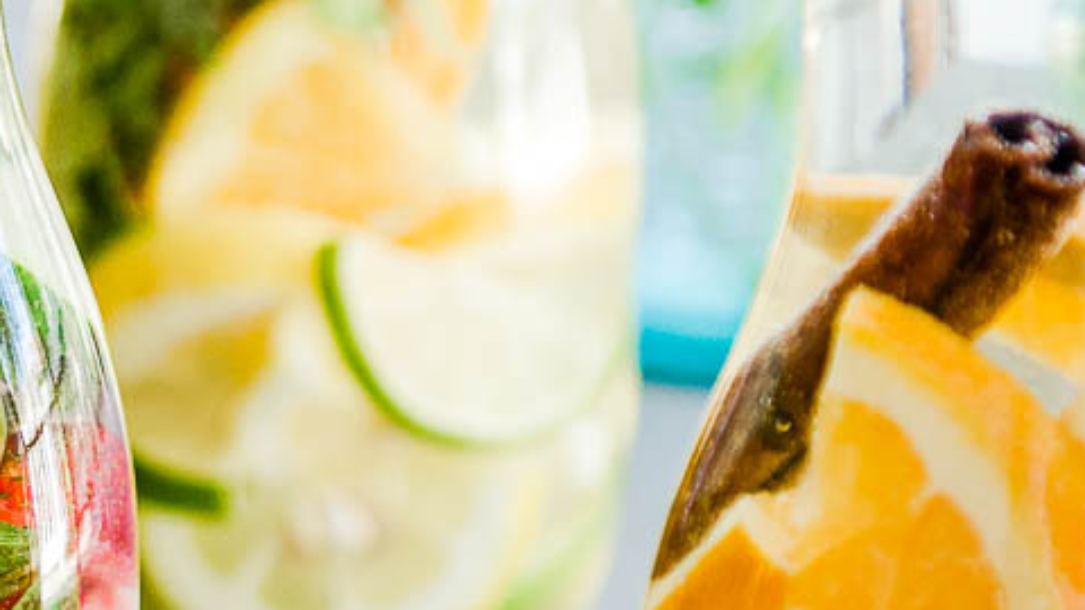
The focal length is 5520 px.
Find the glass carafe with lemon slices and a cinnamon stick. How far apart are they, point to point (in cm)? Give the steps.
Glass carafe with lemon slices: pixel (349, 3), depth ≈ 69.1 cm
Cinnamon stick: pixel (916, 269), depth ≈ 53.7 cm
Gap in the image plane ≈ 4.9 cm
Depth gap = 69.1 - 53.7 = 15.4 cm
Straight-line distance = sqrt(gap in the image plane^2 + depth gap^2) = sqrt(4.9^2 + 15.4^2) = 16.2 cm
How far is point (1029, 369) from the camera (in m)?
0.531
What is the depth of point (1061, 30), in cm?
53.2
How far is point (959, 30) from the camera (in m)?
0.537
